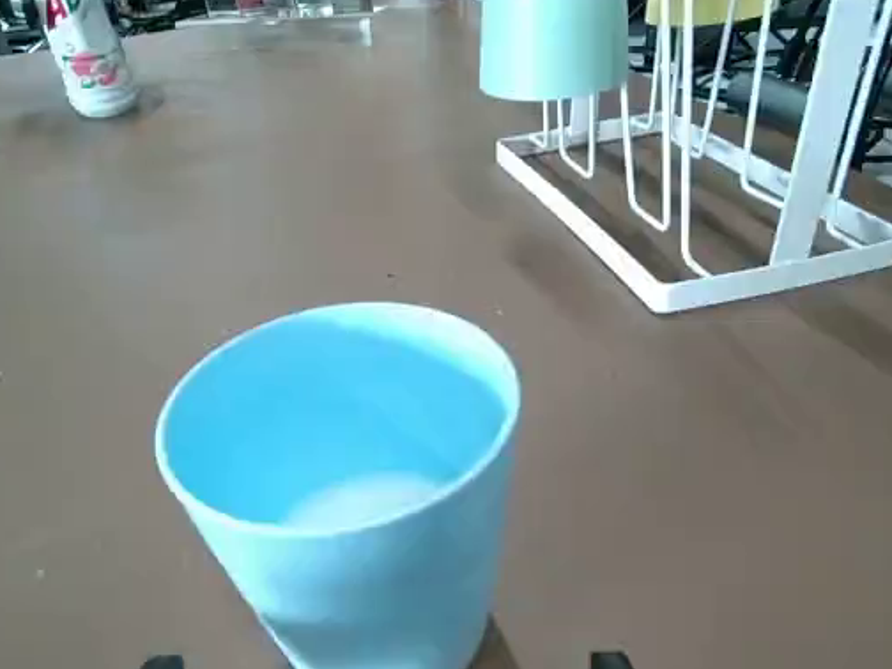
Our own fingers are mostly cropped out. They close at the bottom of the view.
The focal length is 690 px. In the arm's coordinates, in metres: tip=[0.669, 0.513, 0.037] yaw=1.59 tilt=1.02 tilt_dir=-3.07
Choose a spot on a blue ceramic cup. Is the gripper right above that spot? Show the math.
Blue ceramic cup: at (344, 492)
Spot straight below the gripper: (394, 657)
Error right in the picture: about -0.016 m
Error up in the picture: about 0.050 m
Picture right, in the arm's axes = (cos(yaw), sin(yaw)) = (cos(1.59), sin(1.59)) = (-0.019, 1.000)
Picture up, in the arm's axes = (-sin(yaw), cos(yaw)) = (-1.000, -0.019)
Move = error right * picture right + error up * picture up = -0.016 * (-0.019, 1.000) + 0.050 * (-1.000, -0.019) = (-0.050, -0.017) m
New position = tip + move = (0.669, 0.513) + (-0.050, -0.017) = (0.619, 0.496) m
Length of the move = sqrt((-0.050)^2 + (-0.017)^2) = 0.053 m
Lined up (within 0.02 m)? 0.053 >= 0.02, so no
